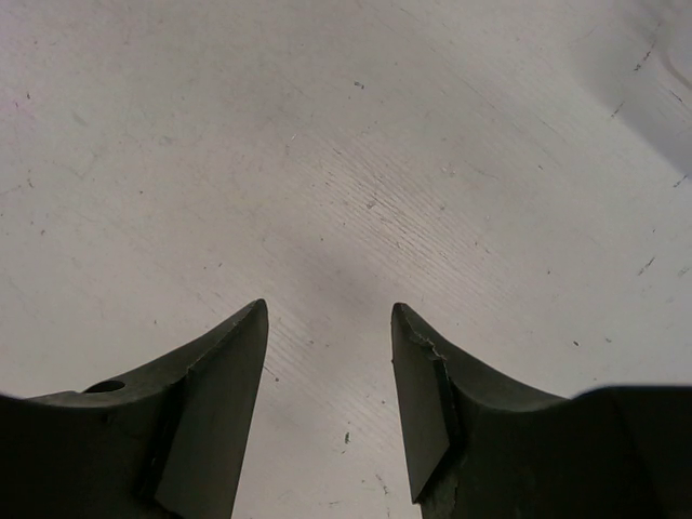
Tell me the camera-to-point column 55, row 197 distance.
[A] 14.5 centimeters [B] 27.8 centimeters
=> [B]
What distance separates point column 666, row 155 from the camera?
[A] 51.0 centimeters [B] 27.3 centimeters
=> [B]
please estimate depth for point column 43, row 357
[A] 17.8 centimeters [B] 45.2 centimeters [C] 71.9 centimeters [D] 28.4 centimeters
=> [D]
